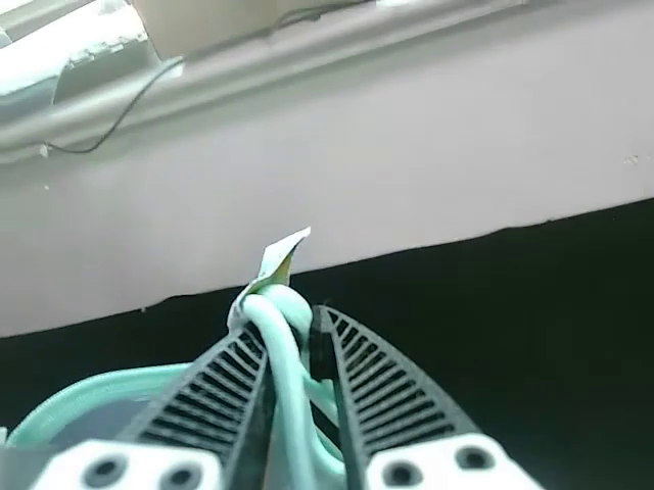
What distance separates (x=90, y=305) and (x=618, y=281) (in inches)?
25.00

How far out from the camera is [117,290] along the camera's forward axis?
2.001 feet

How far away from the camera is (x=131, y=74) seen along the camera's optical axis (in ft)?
1.37

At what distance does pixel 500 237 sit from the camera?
0.53 m

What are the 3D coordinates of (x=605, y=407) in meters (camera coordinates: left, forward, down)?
(-0.207, 0.356, 0.126)

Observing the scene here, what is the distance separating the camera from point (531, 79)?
392mm

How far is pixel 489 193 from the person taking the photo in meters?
0.47

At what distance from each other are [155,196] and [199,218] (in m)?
0.05

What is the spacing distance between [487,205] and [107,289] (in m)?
0.49

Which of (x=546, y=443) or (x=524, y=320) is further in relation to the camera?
(x=524, y=320)

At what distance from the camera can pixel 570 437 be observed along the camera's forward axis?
1.143 ft

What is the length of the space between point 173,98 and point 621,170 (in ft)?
1.40

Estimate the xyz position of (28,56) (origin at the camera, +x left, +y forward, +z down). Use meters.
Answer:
(0.314, 0.466, -0.192)

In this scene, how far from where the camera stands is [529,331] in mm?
427

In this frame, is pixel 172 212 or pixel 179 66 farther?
pixel 172 212

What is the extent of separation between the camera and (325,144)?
1.447 feet
